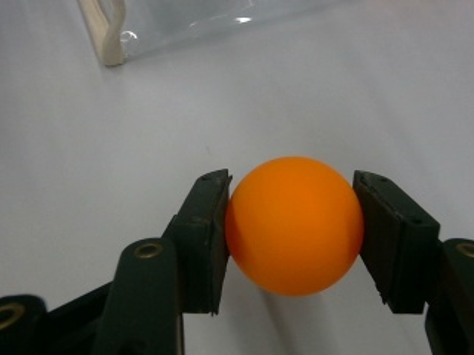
The orange ball is approximately 0.032 m in width.
